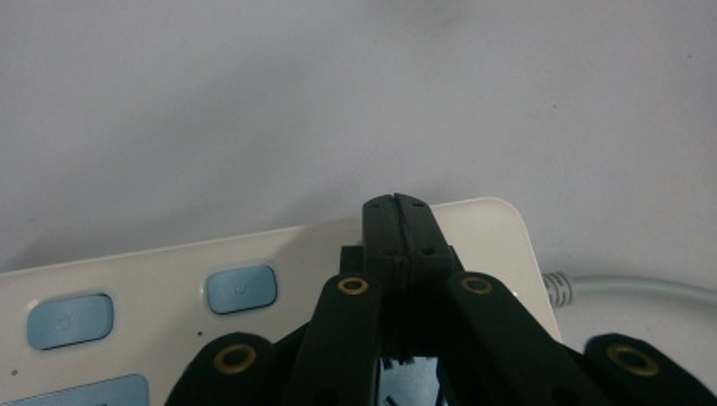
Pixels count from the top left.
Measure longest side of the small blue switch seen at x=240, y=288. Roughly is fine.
around 0.02 metres
